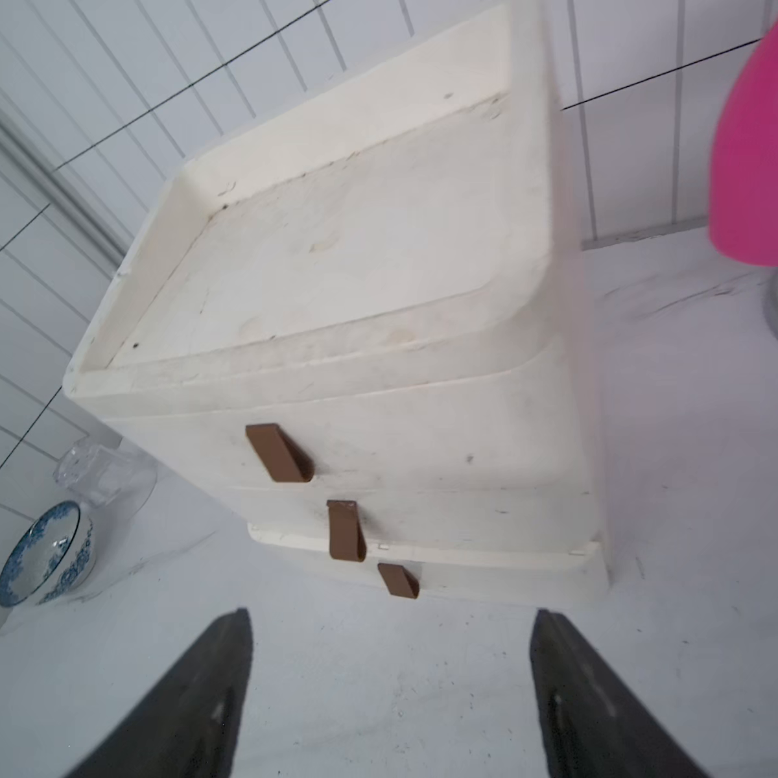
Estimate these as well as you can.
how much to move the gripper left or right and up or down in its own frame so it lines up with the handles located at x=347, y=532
1.0 in left; 3.7 in down.
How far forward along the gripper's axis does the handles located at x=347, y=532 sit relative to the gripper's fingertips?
5.1 in.
